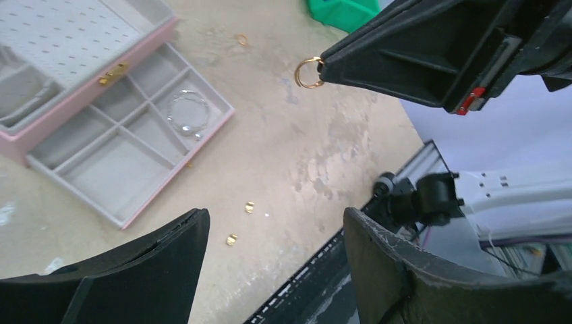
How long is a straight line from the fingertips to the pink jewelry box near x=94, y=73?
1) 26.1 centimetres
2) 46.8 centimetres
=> 1
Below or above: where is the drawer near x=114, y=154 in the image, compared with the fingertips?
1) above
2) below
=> 1
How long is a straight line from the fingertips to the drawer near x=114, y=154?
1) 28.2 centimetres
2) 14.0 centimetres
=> 1
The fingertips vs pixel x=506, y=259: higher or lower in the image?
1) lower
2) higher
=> 2
